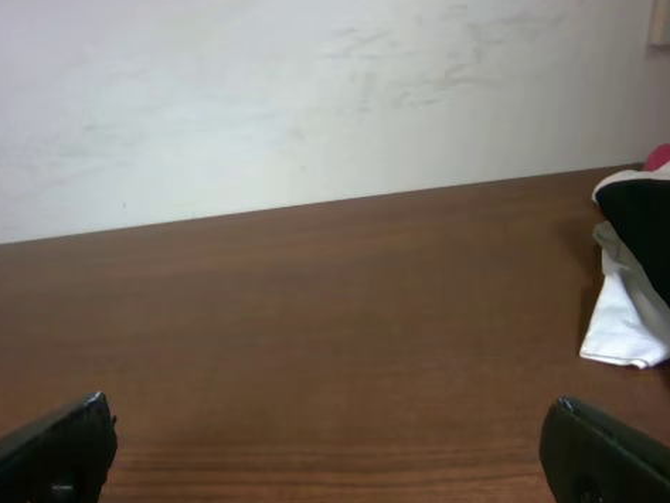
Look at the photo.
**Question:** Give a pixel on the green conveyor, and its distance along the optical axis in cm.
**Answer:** I don't see the green conveyor anywhere in the frame.

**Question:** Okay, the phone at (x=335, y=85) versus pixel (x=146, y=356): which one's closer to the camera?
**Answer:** I can't see the phone here.

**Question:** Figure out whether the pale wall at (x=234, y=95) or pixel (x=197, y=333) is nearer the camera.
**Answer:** Pixel (x=197, y=333) sits closer.

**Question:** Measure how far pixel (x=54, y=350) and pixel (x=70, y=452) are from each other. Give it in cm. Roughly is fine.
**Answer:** ~42 cm

